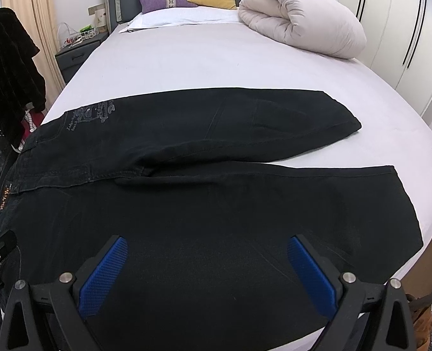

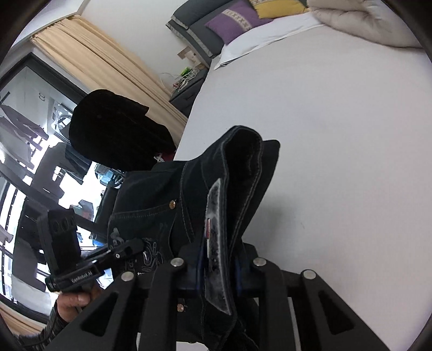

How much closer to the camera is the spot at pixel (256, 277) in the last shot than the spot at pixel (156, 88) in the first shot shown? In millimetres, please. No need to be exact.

373

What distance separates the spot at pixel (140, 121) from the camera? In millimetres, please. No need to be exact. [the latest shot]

1207

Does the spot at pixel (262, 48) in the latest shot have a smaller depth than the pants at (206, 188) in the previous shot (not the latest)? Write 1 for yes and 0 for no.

0

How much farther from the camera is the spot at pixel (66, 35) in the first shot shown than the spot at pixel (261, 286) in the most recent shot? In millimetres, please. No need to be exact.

1114

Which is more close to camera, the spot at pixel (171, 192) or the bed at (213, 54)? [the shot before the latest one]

spot at pixel (171, 192)

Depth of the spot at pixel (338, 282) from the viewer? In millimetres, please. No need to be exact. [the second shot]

136

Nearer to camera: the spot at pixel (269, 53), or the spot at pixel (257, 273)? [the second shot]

spot at pixel (257, 273)

